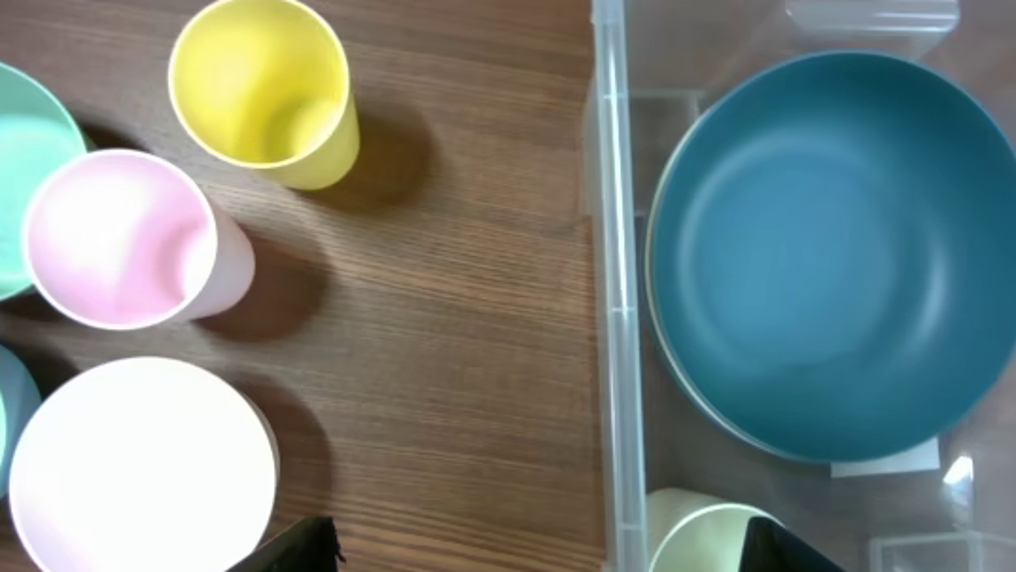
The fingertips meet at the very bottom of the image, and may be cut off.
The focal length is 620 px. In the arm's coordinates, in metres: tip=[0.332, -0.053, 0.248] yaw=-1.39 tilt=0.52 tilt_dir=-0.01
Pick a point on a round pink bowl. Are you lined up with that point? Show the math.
Round pink bowl: at (137, 252)
Spot straight below the gripper: (495, 411)
Offset right in the picture ≈ -0.188 m
Offset up in the picture ≈ 0.083 m
Picture right, in the arm's axes = (cos(yaw), sin(yaw)) = (cos(-1.39), sin(-1.39)) = (0.180, -0.984)
Picture up, in the arm's axes = (-sin(yaw), cos(yaw)) = (0.984, 0.180)
Move = offset right × picture right + offset up × picture up = -0.188 × (0.180, -0.984) + 0.083 × (0.984, 0.180) = (0.048, 0.200) m
Target = tip + move = (0.332, -0.053) + (0.048, 0.200) = (0.380, 0.147) m
Length of the move = √(0.048² + 0.200²) = 0.206 m
Lined up (within 0.02 m)? 0.206 ≥ 0.02, so no
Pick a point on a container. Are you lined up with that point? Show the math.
Container: at (994, 538)
Spot straight below the gripper: (495, 411)
Offset right in the picture ≈ 0.318 m
Offset up in the picture ≈ -0.080 m
Picture right, in the arm's axes = (cos(yaw), sin(yaw)) = (cos(-1.39), sin(-1.39)) = (0.180, -0.984)
Picture up, in the arm's axes = (-sin(yaw), cos(yaw)) = (0.984, 0.180)
Move = offset right × picture right + offset up × picture up = 0.318 × (0.180, -0.984) + (-0.080) × (0.984, 0.180) = (-0.021, -0.327) m
Target = tip + move = (0.332, -0.053) + (-0.021, -0.327) = (0.311, -0.380) m
Length of the move = √((-0.021)² + (-0.327)²) = 0.328 m
Lined up (within 0.02 m)? 0.328 ≥ 0.02, so no
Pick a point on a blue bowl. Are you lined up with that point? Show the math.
Blue bowl: at (842, 252)
Spot straight below the gripper: (495, 411)
Offset right in the picture ≈ 0.198 m
Offset up in the picture ≈ 0.093 m
Picture right, in the arm's axes = (cos(yaw), sin(yaw)) = (cos(-1.39), sin(-1.39)) = (0.180, -0.984)
Picture up, in the arm's axes = (-sin(yaw), cos(yaw)) = (0.984, 0.180)
Move = offset right × picture right + offset up × picture up = 0.198 × (0.180, -0.984) + 0.093 × (0.984, 0.180) = (0.127, -0.178) m
Target = tip + move = (0.332, -0.053) + (0.127, -0.178) = (0.459, -0.231) m
Length of the move = √(0.127² + (-0.178)²) = 0.219 m
Lined up (within 0.02 m)? 0.219 ≥ 0.02, so no
